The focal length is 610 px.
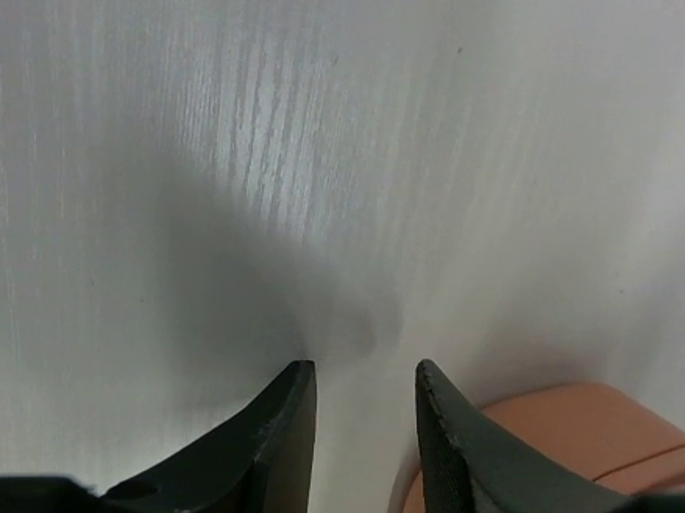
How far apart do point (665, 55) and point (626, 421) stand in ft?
0.345

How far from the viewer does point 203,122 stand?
11.4 cm

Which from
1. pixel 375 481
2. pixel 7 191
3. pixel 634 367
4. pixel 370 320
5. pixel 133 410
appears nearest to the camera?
pixel 7 191

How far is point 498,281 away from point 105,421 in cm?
10.6

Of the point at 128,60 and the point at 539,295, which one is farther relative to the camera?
the point at 539,295

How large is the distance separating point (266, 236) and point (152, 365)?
0.037 metres

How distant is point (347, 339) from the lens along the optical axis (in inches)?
5.95

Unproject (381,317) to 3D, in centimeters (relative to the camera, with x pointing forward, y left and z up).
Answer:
(15.4, -1.0, -1.6)

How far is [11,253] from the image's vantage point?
107mm

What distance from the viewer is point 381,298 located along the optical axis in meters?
0.151

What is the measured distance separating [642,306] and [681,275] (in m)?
0.019

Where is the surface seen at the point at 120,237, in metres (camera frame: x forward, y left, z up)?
(0.115, 0.041, 0.003)

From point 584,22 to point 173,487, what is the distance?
0.137 meters

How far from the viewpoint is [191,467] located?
0.083 metres

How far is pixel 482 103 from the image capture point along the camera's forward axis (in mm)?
142

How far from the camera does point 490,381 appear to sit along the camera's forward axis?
0.608 feet

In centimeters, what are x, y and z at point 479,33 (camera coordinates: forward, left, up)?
(13.5, -3.0, 4.8)

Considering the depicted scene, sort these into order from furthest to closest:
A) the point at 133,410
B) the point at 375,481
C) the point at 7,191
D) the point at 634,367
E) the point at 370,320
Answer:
the point at 634,367 > the point at 375,481 > the point at 370,320 > the point at 133,410 > the point at 7,191

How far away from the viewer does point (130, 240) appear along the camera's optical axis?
116 mm

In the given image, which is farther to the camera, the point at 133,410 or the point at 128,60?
the point at 133,410

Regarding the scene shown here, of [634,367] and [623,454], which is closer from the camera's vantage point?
[623,454]

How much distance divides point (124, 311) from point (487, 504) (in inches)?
3.28

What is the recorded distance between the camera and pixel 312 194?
5.15 inches
